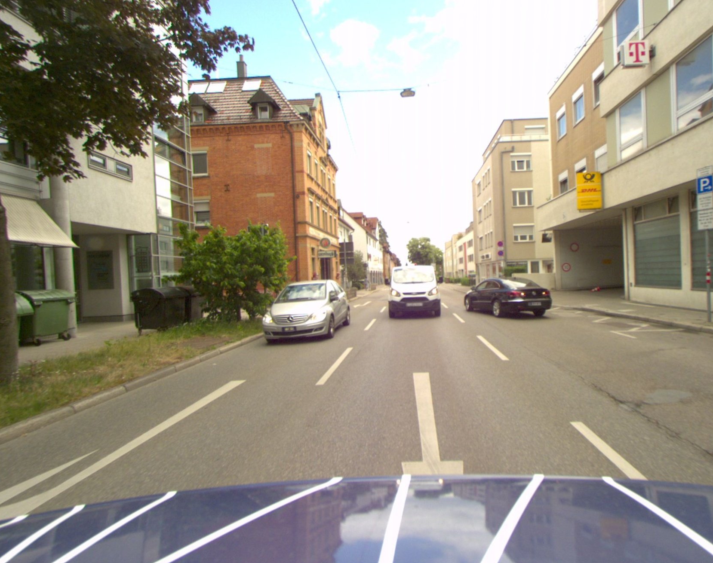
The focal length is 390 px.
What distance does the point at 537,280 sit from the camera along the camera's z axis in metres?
24.4

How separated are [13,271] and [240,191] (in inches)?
544

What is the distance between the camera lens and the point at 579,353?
7.50m

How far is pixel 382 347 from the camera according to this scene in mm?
9339

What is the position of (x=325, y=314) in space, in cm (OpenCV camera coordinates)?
(-74, 87, 1041)

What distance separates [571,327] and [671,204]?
790cm

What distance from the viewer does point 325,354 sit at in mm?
9045

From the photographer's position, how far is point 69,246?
12.0 m

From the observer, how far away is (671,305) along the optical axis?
42.4 feet

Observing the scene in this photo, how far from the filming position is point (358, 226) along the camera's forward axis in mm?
64134

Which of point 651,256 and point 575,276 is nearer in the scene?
point 651,256

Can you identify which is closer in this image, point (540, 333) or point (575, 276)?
point (540, 333)

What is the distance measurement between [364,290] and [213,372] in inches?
1476

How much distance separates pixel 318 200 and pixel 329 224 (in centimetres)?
368

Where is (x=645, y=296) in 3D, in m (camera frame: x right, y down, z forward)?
(11.76, 0.61, 14.49)

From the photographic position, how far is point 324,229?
29778 mm

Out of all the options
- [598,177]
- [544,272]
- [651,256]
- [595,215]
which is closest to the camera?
[651,256]

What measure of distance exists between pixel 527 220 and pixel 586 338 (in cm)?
2197

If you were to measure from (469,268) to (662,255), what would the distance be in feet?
208

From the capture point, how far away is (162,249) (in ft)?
67.4

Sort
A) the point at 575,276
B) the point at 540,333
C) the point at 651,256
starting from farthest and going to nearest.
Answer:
the point at 575,276 > the point at 651,256 > the point at 540,333

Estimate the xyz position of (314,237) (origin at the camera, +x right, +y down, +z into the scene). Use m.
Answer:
(-2.57, -2.91, 26.43)

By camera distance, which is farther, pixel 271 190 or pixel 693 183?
pixel 271 190
